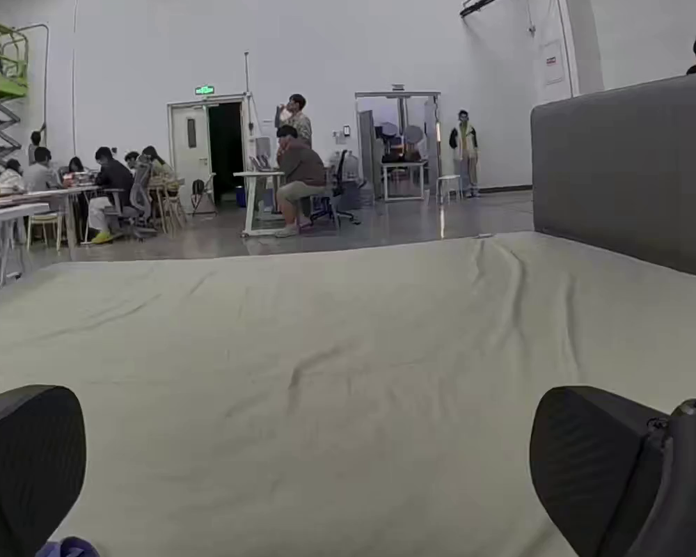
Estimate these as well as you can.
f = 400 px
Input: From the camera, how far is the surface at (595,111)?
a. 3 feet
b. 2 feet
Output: a.
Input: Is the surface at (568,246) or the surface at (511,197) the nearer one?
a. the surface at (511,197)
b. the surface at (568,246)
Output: b.
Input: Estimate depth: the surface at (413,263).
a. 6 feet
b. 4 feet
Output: b.
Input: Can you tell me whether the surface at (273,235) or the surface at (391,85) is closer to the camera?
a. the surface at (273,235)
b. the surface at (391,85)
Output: a.
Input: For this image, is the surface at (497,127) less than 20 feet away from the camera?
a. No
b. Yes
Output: a.
